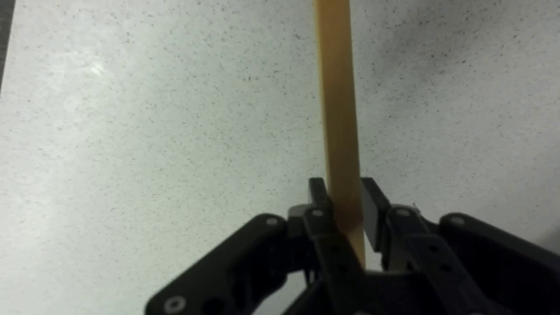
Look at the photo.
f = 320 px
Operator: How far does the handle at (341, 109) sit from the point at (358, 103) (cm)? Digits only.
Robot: 15.6
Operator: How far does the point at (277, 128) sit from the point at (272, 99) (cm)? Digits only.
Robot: 2.9
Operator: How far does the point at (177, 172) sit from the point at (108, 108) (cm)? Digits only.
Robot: 8.5
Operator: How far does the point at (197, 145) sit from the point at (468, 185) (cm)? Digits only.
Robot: 29.2
